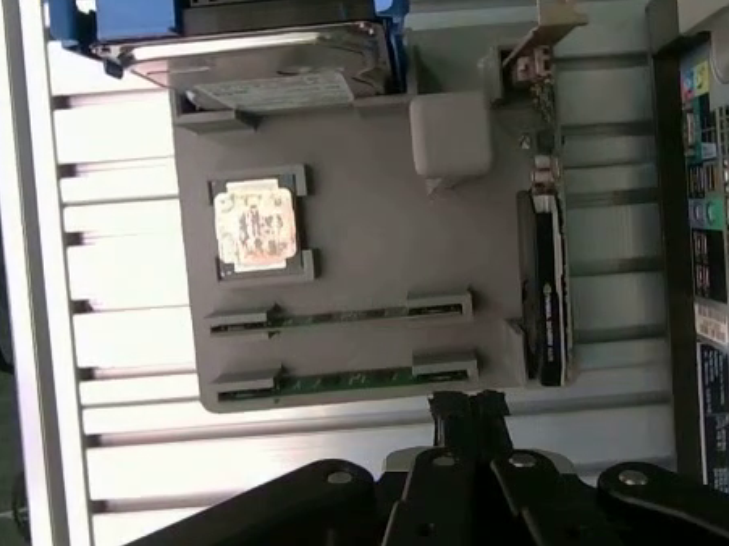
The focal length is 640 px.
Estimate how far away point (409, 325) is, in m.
0.361
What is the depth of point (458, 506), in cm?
9.0
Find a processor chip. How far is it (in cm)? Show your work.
Position in the image: (254, 212)
Edges: (251, 181), (259, 270)
Apparent span = sqrt((259 - 251)**2 + (270 - 181)**2) = 89 px
Actual span ~ 4.9 cm
Distance from the camera = focal length * actual span / apparent span = 640 * 4.9 / 89 = 35.2 cm
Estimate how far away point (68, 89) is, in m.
0.368
